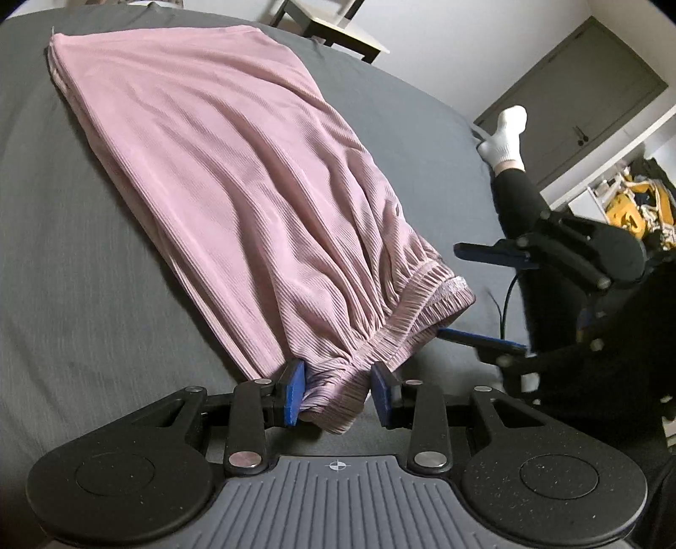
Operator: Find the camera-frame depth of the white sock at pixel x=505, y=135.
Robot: approximately 61.8 cm
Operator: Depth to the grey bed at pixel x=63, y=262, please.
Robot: approximately 12.9 cm
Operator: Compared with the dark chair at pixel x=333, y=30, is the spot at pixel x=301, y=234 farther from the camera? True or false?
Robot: false
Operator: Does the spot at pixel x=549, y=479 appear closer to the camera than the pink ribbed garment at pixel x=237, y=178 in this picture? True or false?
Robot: true
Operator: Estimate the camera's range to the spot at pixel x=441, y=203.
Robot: approximately 39.6 cm
